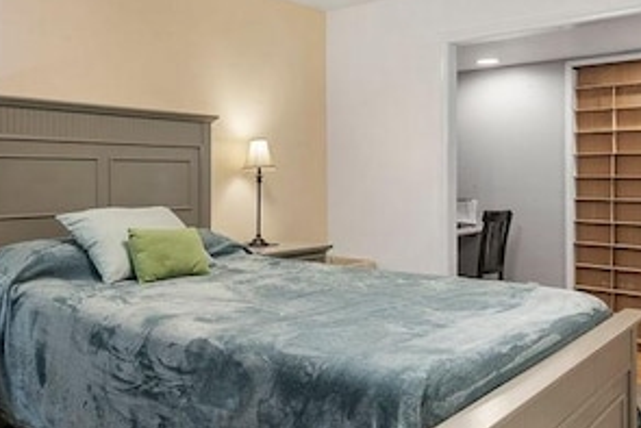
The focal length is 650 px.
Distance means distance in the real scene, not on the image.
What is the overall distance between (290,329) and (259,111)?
2.77 meters

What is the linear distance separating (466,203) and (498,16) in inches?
101

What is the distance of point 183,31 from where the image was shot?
382 centimetres

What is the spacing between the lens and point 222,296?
2.39m

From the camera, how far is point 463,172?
674 centimetres

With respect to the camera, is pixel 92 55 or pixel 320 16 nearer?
pixel 92 55

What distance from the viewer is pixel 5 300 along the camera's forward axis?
2.37m

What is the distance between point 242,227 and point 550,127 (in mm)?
3193

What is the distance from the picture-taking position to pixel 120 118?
332cm

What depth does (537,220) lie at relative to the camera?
630cm

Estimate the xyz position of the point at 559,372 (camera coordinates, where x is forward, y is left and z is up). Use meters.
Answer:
(1.94, -0.61, -0.42)

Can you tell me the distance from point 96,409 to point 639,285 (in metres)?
4.97

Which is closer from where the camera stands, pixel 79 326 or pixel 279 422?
pixel 279 422

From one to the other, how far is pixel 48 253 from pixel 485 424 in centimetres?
185

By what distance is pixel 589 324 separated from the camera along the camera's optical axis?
8.16 feet

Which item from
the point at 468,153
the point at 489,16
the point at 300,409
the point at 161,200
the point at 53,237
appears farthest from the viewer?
the point at 468,153

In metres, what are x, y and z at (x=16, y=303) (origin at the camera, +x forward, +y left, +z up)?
(2.34, 1.18, -0.35)

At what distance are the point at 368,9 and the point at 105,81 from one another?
2252mm

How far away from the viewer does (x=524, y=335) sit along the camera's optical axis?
80.3 inches

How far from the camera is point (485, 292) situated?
8.70ft

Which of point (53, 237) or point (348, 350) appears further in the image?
point (53, 237)

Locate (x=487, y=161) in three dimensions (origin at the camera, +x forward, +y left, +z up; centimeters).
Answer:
(657, -149, 51)

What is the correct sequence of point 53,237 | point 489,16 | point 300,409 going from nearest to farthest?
point 300,409 → point 53,237 → point 489,16
